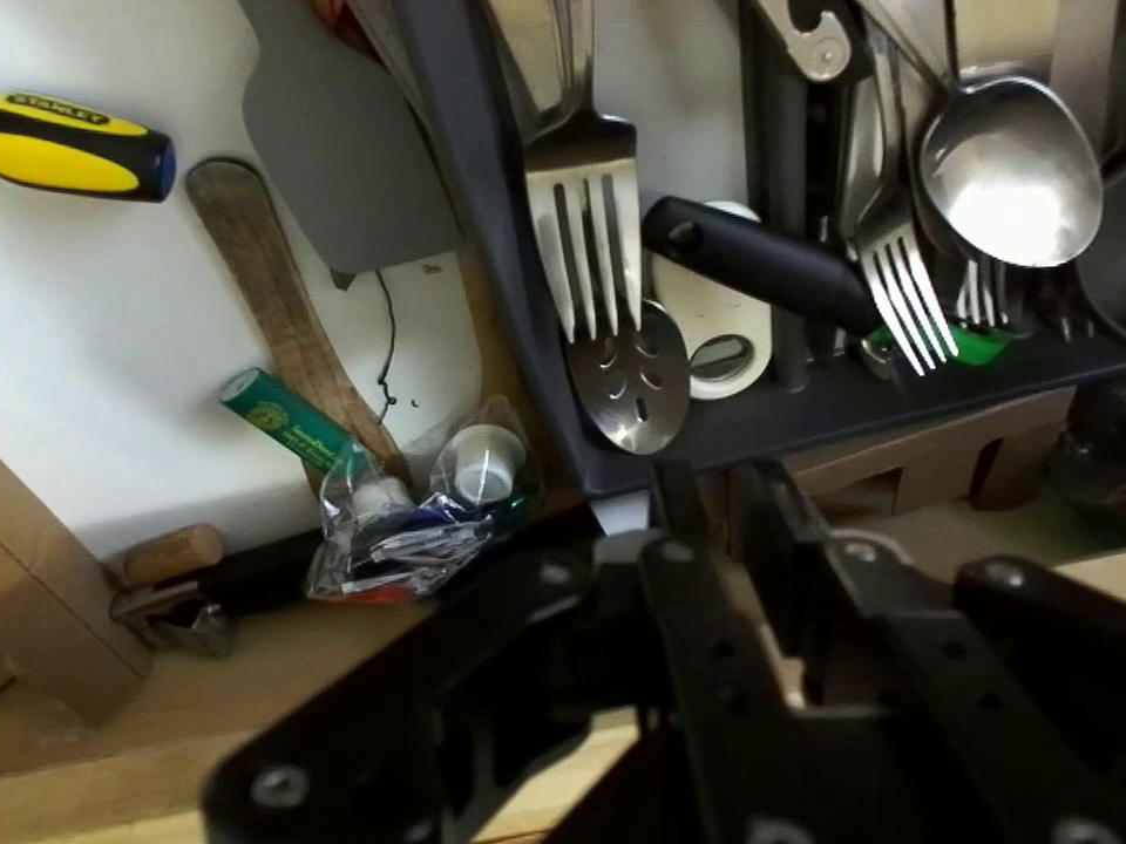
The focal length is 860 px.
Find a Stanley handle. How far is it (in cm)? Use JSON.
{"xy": [45, 142], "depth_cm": 27.2}
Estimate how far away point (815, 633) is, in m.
0.130
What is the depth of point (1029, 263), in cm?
32.6
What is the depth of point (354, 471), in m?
0.398
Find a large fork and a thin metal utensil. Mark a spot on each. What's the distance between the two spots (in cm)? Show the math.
Large fork: pixel (582, 150), depth: about 29.4 cm
Thin metal utensil: pixel (895, 271), depth: about 33.6 cm
Gap in the image plane: about 12.8 cm
Depth gap = 33.6 - 29.4 = 4.2 cm
Total distance = sqrt(gap in the image plane^2 + depth gap^2) = sqrt(12.8^2 + 4.2^2) = 13.5 cm
